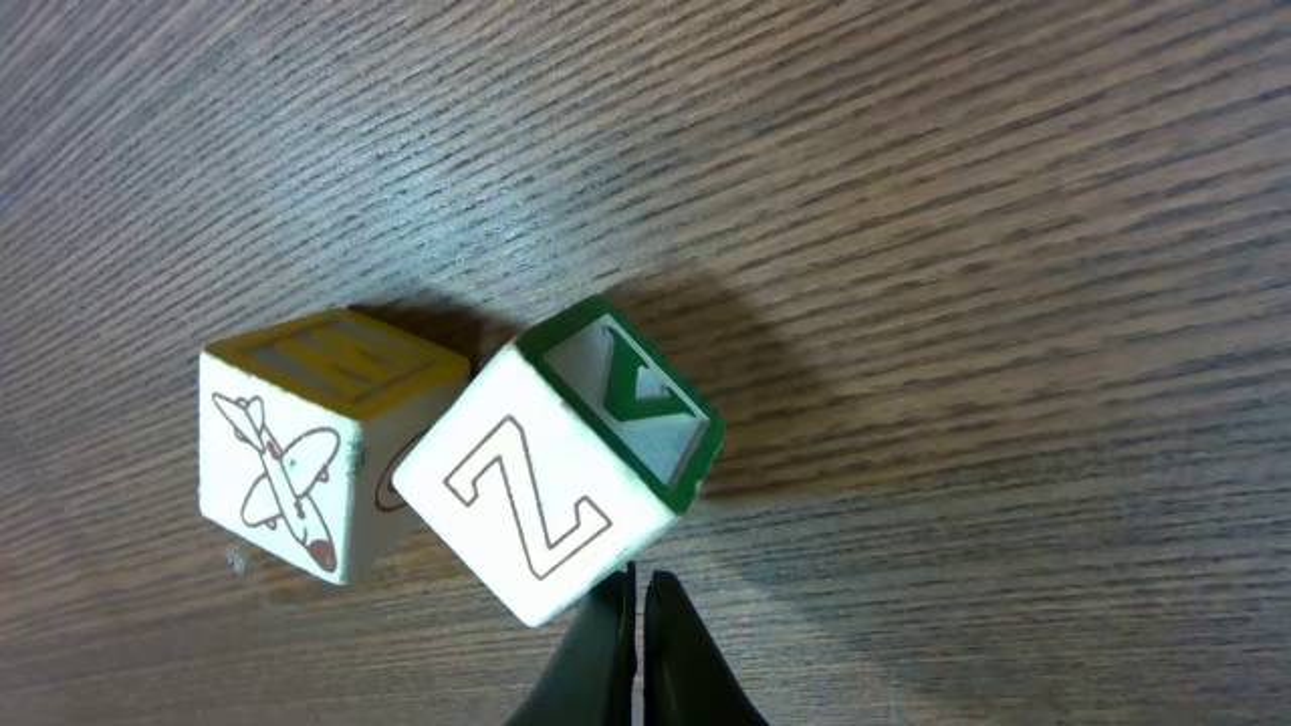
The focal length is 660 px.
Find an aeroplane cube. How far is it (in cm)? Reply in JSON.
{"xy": [329, 386], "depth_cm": 9.6}
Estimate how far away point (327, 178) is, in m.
0.114
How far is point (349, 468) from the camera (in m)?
0.092
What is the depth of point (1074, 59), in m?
0.076
